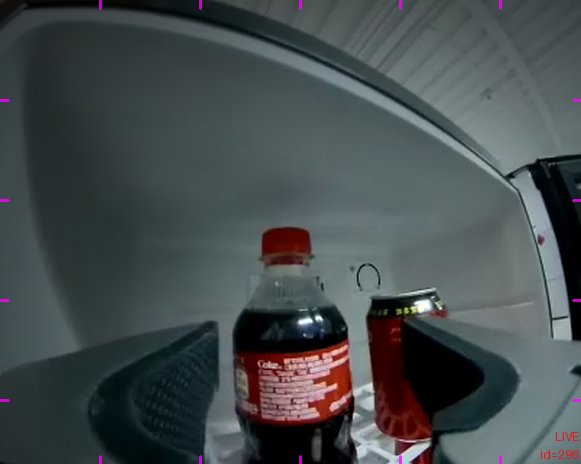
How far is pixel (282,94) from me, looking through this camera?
68 millimetres from the camera.

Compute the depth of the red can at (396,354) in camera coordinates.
Roughly 129 millimetres from the viewpoint.

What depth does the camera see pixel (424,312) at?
128 millimetres from the camera.

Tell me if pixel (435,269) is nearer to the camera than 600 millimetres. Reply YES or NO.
YES

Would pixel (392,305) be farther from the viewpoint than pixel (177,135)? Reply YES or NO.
YES

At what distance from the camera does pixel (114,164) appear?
Around 84 millimetres.

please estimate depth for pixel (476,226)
About 207 millimetres from the camera.

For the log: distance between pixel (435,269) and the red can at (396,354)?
Just about 176 millimetres.

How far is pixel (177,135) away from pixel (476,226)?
~296 millimetres

